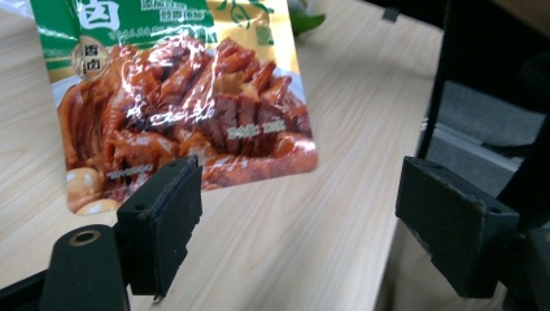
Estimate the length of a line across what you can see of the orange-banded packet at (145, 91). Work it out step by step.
Real size ≈ 15.8 cm
Endpoints: (56, 108), (296, 64)
Size in pixels = sqrt((296 - 56)^2 + (108 - 64)^2) = 244 px
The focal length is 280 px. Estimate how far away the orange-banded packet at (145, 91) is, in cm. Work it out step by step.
Depth = focal length * real size / size in pixels = 280 * 15.8 / 244 = 18.1 cm
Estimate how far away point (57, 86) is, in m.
0.167
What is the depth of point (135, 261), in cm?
6.7
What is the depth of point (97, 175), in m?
0.168
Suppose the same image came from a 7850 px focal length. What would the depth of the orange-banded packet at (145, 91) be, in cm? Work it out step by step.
Depth = focal length * real size / size in pixels = 7850 * 15.8 / 244 = 508.3 cm
